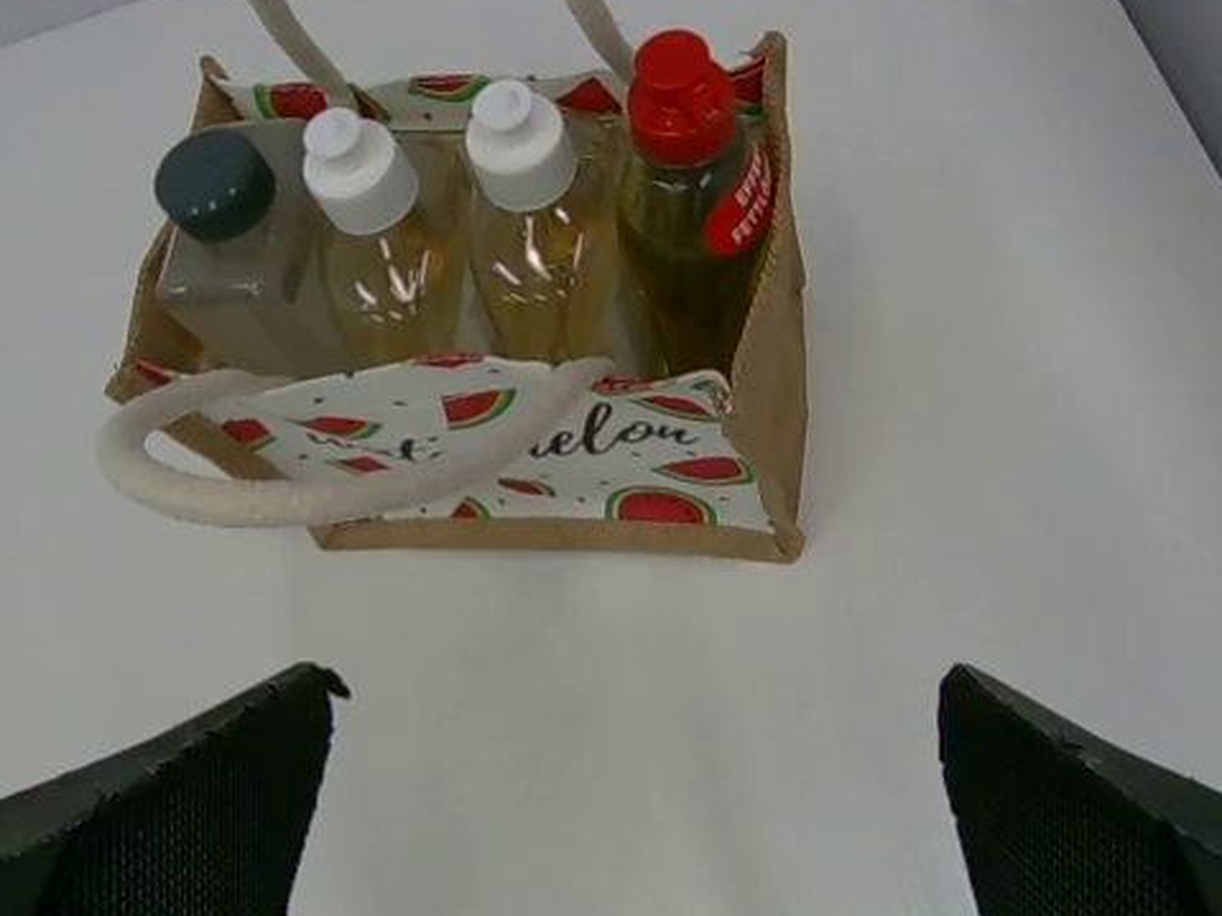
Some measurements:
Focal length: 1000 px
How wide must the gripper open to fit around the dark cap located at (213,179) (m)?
Roughly 0.036 meters.

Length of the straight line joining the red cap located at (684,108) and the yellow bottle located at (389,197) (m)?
0.101 meters or so.

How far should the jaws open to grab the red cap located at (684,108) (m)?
The red cap located at (684,108): about 0.028 meters.

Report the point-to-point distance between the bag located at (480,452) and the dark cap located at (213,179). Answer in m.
Just about 0.154 meters.

